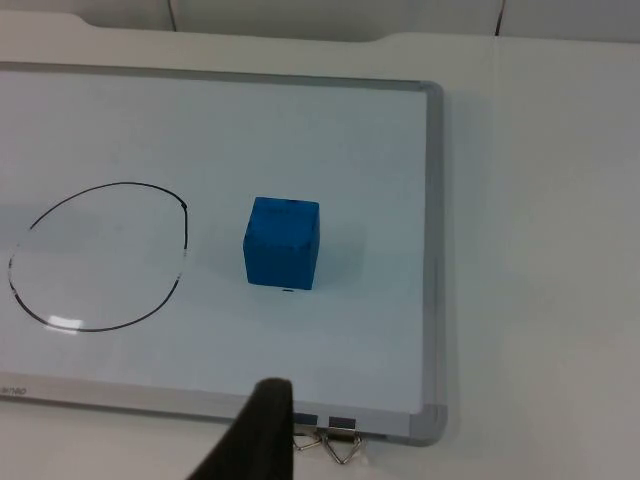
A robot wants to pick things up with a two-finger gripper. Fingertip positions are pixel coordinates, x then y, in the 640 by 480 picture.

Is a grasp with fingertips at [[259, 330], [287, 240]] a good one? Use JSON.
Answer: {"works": false, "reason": "finger_hits_object"}

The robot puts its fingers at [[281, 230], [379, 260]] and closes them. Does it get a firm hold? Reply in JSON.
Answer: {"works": false, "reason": "finger_hits_object"}

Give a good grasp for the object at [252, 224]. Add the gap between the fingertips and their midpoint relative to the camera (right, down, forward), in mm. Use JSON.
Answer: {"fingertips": [[239, 242], [330, 253]], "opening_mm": 73, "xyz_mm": [-27, -7, 477]}

